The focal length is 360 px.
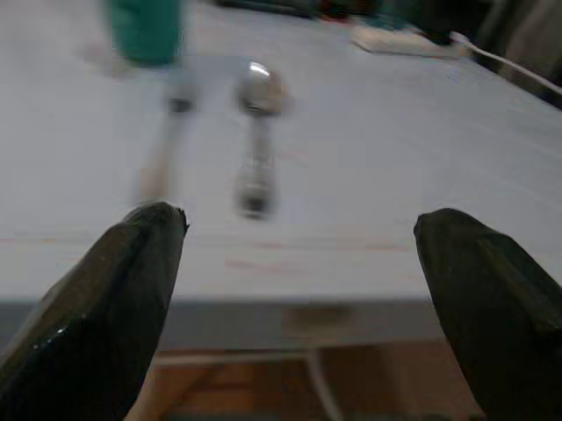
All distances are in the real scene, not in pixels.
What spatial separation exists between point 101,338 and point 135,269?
14 mm

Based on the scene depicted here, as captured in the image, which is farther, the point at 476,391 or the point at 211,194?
the point at 211,194

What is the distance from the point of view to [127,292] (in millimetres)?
65

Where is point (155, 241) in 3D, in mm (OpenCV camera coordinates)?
(-27, 8, 79)

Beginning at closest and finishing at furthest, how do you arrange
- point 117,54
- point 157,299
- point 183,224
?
point 157,299 → point 183,224 → point 117,54

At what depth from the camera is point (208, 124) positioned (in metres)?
0.289

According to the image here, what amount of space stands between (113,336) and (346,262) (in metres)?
0.138

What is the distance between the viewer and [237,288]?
16.3cm

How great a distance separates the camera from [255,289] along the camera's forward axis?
165 millimetres

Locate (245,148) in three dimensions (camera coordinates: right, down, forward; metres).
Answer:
(-0.026, -0.041, 0.263)

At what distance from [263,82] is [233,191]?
0.465 ft

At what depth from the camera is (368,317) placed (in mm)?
176

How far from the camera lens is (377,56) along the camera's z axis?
57.7 centimetres

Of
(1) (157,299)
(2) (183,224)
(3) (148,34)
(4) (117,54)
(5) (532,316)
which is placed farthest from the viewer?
(4) (117,54)

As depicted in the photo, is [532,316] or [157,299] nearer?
[532,316]

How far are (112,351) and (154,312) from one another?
0.052ft

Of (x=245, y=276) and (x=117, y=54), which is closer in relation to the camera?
(x=245, y=276)

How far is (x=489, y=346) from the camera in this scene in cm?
6.8

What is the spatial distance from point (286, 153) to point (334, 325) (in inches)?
5.22

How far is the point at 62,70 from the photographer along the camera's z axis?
352mm

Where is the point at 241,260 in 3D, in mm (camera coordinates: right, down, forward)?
(-19, 28, 177)

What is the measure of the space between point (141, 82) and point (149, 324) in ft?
1.074

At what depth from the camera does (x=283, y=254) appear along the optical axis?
0.184m
